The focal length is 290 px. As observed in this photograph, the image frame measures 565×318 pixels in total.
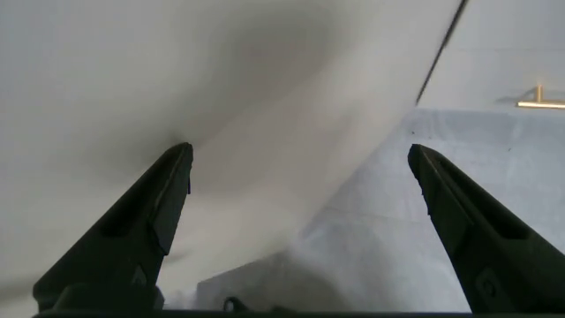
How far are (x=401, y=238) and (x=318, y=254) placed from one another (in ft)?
0.615

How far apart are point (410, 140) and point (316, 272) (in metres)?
0.372

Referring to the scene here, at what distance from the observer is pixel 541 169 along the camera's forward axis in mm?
581

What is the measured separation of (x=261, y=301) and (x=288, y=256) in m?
0.126

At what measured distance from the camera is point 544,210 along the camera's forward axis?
0.569 metres

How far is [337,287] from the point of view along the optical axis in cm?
65.0

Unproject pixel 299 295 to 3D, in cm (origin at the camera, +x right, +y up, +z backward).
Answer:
(4.4, -31.9, -67.1)

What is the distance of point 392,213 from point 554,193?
308 mm

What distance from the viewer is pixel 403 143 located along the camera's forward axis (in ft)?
2.152

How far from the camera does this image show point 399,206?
0.639 m

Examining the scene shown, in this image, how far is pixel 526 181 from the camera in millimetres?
584

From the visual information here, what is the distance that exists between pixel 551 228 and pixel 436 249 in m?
0.212

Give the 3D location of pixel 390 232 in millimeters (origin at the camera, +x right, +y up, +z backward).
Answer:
(242, -164, -635)

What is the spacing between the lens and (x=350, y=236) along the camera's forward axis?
2.158ft

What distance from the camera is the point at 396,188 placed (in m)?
0.646

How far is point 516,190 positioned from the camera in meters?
0.587

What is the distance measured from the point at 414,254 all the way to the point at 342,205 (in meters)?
0.181

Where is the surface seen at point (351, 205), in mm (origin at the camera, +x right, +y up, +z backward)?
(163, -108, -666)
